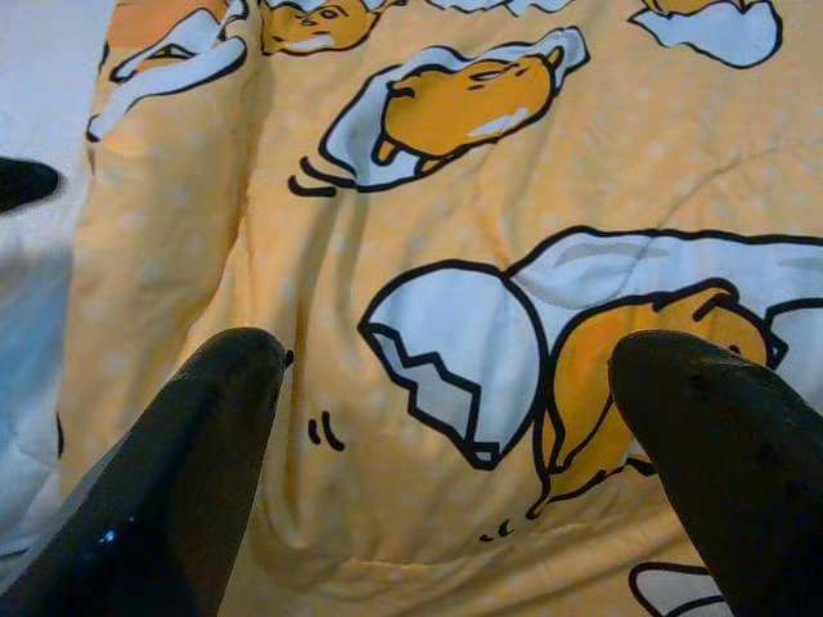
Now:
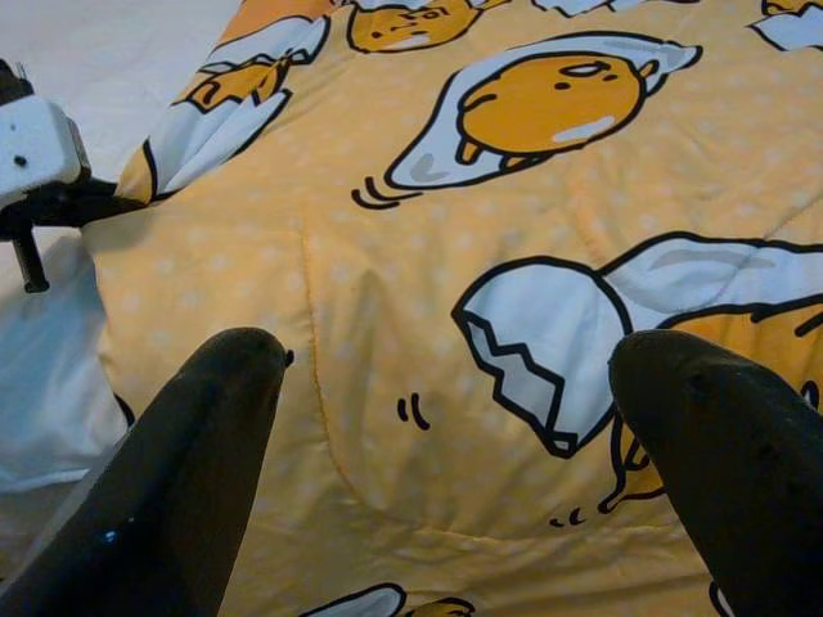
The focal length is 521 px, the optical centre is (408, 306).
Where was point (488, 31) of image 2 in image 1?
[391, 32]
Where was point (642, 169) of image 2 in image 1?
[543, 166]
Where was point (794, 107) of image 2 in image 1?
[677, 103]
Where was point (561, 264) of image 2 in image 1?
[469, 267]
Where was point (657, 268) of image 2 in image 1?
[561, 264]
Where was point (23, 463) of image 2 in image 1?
out of view
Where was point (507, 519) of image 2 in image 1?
[434, 537]
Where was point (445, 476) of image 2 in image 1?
[365, 499]
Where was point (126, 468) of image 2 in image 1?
on the gripper
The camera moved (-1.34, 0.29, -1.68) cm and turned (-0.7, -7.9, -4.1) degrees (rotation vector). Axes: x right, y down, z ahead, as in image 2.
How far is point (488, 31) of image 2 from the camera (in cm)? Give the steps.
In image 1: (391, 32)
Lens distortion: small
With the camera's turn undone = (391, 32) rotated by (0.7, 7.9, 4.1) degrees = (483, 24)
Parallax in y = 24 - 31 = -7 px, too small to triangulate
Depth by eye ≈ 48.0 cm
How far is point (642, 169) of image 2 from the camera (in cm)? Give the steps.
In image 1: (543, 166)
Lens distortion: small
With the camera's turn undone = (543, 166) rotated by (0.7, 7.9, 4.1) degrees = (634, 165)
Parallax in x = 634 - 642 = -8 px, too small to triangulate
Depth by eye ≈ 33.5 cm
